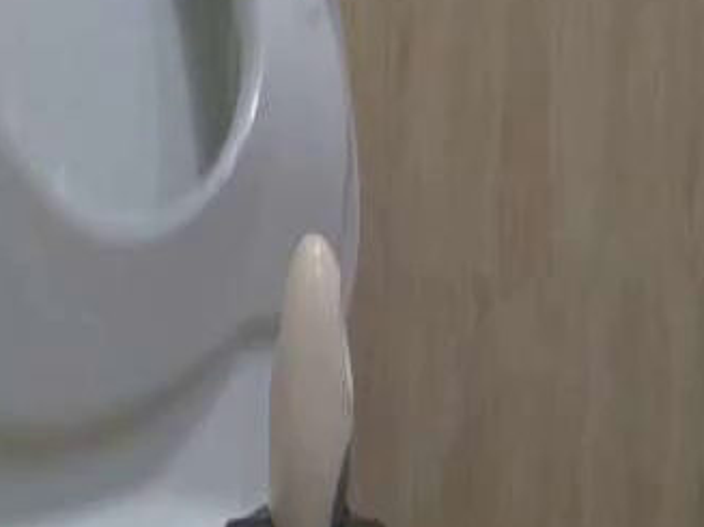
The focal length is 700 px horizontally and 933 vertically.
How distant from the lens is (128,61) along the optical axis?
0.416 metres

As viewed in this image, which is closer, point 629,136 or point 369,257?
point 629,136

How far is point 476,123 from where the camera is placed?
0.765 m

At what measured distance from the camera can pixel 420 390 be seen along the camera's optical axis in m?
0.792

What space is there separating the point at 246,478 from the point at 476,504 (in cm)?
39.5

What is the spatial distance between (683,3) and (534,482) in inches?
14.31

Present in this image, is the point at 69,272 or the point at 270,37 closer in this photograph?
the point at 69,272

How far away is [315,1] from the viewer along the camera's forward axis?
0.465m

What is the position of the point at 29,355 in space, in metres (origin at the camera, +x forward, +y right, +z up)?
(0.289, -0.140, -0.029)

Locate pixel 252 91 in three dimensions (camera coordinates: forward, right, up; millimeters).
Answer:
(398, -58, 74)

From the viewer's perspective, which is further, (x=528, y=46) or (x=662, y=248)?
(x=528, y=46)

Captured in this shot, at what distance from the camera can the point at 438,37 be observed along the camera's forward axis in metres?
0.791

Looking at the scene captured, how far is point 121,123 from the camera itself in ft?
1.336

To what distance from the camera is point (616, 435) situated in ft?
2.254

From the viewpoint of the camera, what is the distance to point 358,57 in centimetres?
84.9

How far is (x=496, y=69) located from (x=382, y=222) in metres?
0.175

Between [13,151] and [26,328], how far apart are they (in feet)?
0.191

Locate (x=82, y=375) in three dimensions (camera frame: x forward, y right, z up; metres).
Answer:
(0.315, -0.127, -0.039)

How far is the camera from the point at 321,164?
1.484 ft

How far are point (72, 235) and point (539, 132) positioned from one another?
54.2cm

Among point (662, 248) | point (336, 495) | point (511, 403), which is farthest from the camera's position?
point (511, 403)

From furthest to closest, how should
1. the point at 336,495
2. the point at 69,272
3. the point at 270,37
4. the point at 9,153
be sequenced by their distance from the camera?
the point at 270,37 → the point at 69,272 → the point at 9,153 → the point at 336,495

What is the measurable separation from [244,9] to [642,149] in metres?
0.429
